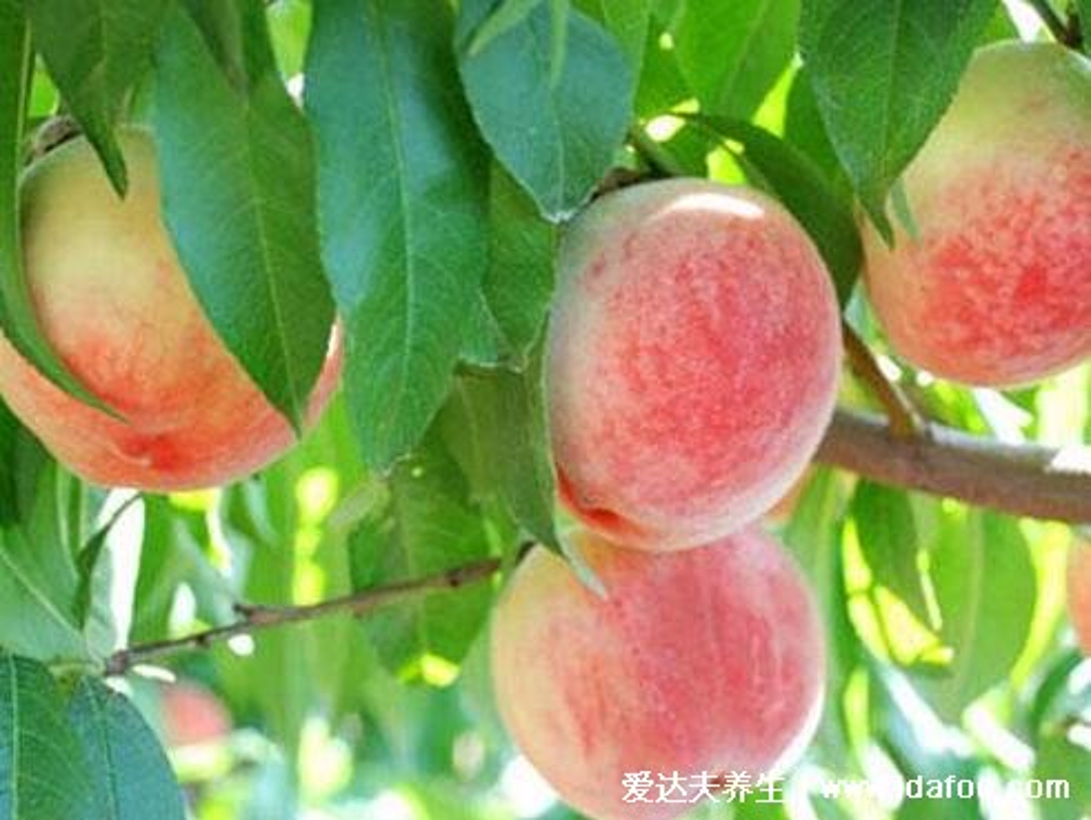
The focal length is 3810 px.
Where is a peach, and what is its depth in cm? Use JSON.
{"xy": [687, 363], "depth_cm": 82.3}
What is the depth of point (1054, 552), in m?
1.089
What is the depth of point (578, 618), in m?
0.941
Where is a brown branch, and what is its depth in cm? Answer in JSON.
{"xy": [296, 616], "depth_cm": 94.7}
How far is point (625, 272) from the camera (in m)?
0.829
